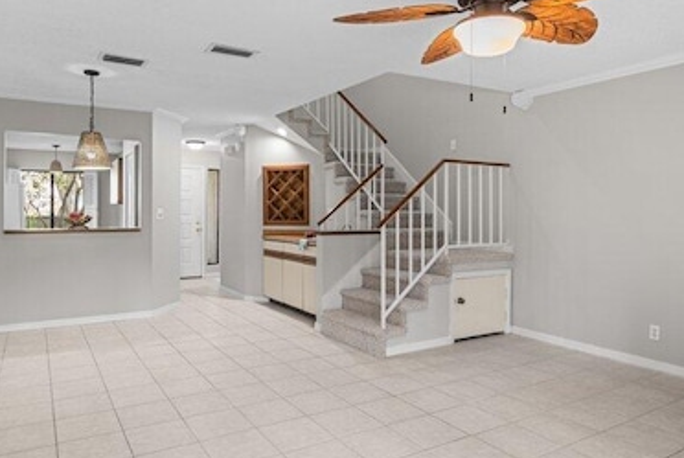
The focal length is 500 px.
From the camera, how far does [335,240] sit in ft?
17.5

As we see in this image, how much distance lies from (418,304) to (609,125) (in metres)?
2.29

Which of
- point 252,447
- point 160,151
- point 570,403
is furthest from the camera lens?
point 160,151

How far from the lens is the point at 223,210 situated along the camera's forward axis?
7.97 m

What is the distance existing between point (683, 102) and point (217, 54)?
3.65m

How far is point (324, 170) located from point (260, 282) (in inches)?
73.4

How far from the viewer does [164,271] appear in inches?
242

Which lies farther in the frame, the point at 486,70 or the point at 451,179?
the point at 451,179

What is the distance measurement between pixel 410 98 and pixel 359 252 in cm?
246

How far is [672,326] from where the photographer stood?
415cm

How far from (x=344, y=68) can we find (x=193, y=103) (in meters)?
2.24

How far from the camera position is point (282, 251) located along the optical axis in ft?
21.9

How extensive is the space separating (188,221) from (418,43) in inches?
269

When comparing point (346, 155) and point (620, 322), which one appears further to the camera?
point (346, 155)

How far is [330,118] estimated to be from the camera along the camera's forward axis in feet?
23.9

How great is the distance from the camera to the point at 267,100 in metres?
5.44

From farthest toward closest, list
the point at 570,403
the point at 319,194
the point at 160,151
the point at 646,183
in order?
the point at 319,194
the point at 160,151
the point at 646,183
the point at 570,403

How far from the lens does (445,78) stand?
471 centimetres

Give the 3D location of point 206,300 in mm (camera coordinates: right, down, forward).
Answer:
(-1963, 1018, 7089)

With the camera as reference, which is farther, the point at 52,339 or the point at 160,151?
the point at 160,151

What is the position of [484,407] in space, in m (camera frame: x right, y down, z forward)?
(0.92, 1.17, 3.38)

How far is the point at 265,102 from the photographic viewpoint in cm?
553

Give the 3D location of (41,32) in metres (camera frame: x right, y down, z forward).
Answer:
(-2.07, -1.35, 3.28)
